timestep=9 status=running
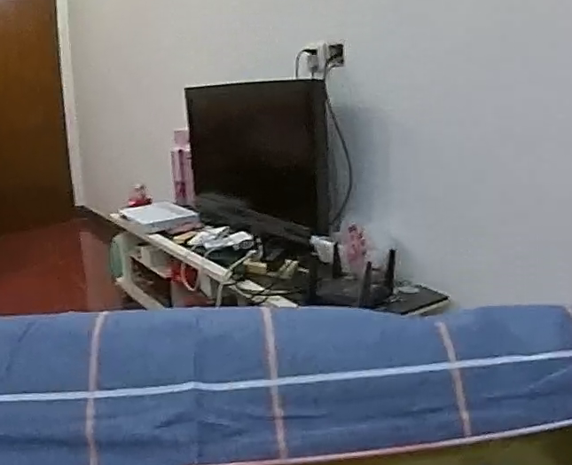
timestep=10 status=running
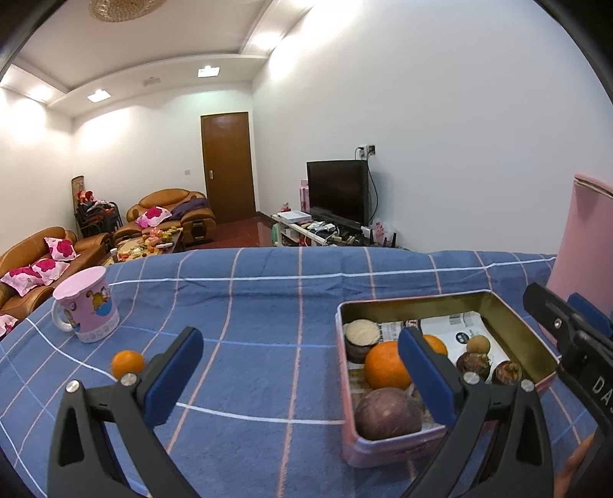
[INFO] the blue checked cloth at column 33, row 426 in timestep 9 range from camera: 0.23 m
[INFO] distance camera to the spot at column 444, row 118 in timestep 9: 1.31 m
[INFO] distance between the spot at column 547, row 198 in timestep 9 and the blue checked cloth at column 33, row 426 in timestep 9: 1.14 m
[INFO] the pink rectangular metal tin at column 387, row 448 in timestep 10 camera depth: 0.10 m
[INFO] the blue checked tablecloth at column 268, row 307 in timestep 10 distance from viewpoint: 0.28 m
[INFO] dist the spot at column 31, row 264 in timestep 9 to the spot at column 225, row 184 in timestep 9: 1.88 m
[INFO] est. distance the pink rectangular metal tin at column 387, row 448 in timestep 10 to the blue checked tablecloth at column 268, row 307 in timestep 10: 0.21 m
